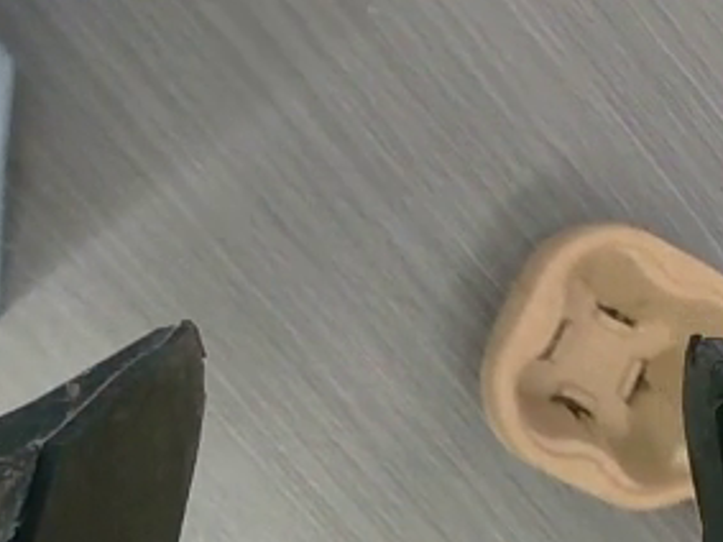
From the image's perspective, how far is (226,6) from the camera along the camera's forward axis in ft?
1.45

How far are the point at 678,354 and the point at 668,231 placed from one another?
66 millimetres

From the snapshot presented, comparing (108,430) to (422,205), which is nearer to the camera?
(108,430)

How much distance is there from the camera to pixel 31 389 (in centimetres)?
42.6

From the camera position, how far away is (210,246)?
438 millimetres

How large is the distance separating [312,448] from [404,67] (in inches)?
6.86

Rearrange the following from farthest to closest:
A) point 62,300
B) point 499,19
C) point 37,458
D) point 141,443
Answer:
point 499,19
point 62,300
point 141,443
point 37,458

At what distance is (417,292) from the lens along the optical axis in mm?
451

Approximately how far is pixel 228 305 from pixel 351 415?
0.236 ft

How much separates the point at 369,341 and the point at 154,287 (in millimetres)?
95

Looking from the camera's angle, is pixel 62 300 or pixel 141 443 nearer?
pixel 141 443

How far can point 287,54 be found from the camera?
44.4 centimetres

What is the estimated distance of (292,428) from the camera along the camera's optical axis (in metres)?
0.44

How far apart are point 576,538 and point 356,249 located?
0.17 meters

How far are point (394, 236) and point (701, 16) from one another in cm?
18.9

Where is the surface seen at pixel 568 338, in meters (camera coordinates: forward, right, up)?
(0.434, 0.091, -0.030)

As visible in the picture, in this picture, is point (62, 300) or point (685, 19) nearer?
point (62, 300)

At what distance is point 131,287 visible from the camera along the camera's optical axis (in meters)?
0.43

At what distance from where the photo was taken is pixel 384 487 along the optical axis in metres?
0.45

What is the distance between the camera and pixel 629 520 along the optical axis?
0.47 m

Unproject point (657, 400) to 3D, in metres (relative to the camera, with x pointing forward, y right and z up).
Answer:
(0.427, 0.129, -0.056)

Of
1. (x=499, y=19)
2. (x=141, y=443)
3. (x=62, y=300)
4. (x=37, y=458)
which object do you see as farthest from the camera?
(x=499, y=19)

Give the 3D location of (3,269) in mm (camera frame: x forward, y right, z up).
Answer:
(425, -145, 1)
